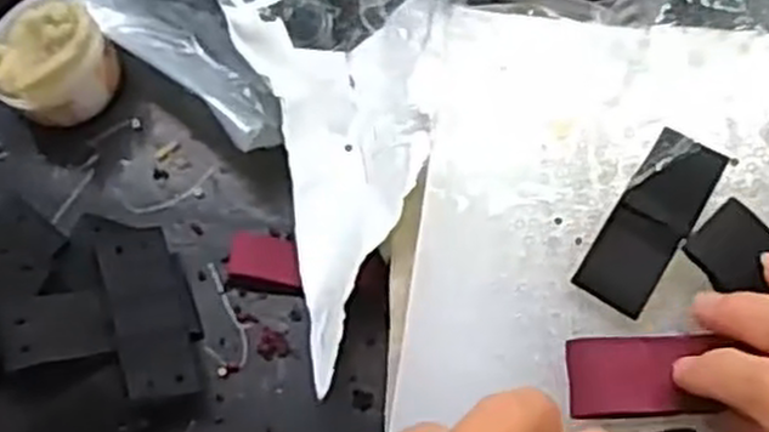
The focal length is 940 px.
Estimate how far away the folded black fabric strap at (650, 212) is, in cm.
31.8
